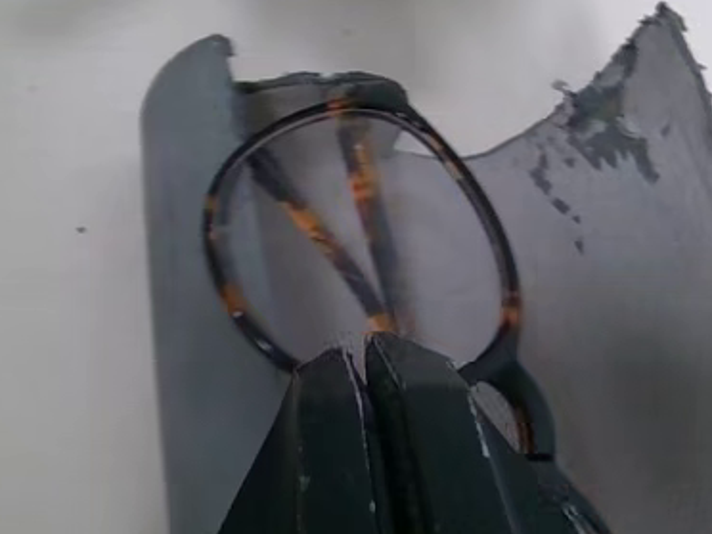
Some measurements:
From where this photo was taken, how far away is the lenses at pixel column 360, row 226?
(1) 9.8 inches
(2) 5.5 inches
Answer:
(2) 5.5 inches
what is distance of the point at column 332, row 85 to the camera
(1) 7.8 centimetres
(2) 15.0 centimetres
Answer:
(2) 15.0 centimetres
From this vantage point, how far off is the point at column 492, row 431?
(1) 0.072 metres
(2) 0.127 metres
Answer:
(1) 0.072 metres
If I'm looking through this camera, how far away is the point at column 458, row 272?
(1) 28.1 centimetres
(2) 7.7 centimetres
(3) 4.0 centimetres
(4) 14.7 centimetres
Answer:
(4) 14.7 centimetres
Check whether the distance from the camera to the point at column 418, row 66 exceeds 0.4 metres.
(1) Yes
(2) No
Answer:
(2) No
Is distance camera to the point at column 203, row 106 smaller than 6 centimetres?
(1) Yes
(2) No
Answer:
(2) No
